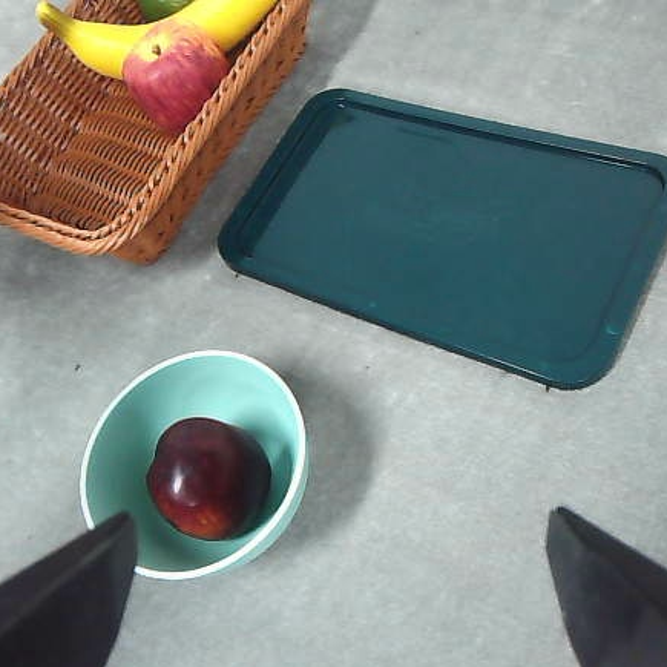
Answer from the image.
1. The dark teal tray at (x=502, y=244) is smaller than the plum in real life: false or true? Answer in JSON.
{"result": "false"}
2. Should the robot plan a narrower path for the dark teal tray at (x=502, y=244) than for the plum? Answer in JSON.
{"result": "no"}
